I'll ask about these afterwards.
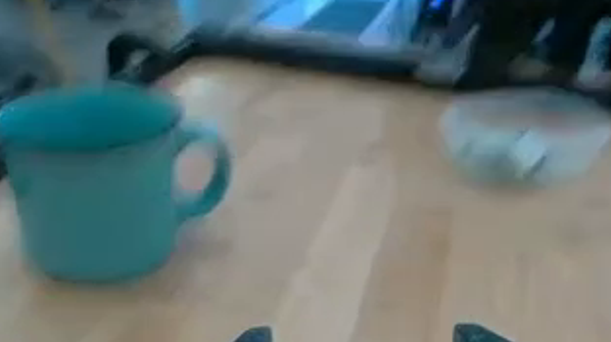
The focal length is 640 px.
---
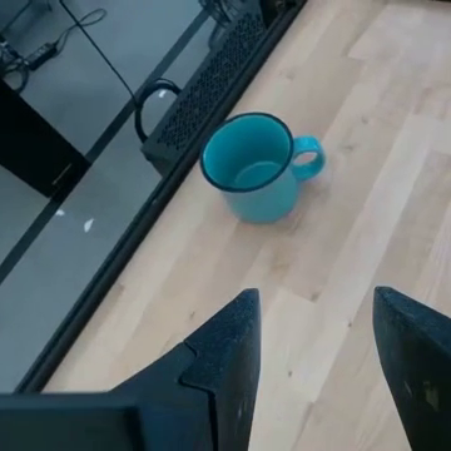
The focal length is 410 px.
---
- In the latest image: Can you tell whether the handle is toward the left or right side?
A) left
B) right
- B
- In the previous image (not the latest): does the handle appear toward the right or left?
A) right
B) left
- B
